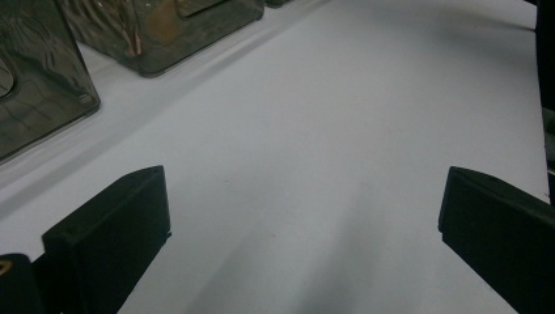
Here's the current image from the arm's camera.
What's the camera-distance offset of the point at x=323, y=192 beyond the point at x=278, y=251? ~2.5 cm
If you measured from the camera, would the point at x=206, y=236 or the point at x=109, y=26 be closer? the point at x=206, y=236
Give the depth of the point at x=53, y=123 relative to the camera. ~15.9 cm
